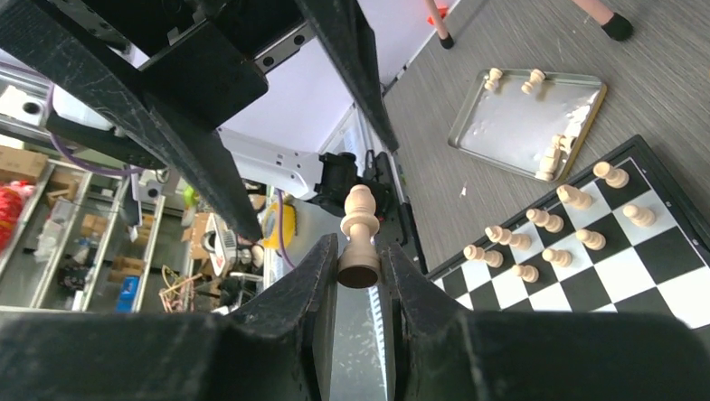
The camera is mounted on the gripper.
point (22, 151) distance from lens: 346.9 cm
depth separation point (157, 163) to point (376, 163): 22.8 cm
point (525, 305) range from camera: 38.3 cm
point (697, 20) range from camera: 33.4 cm
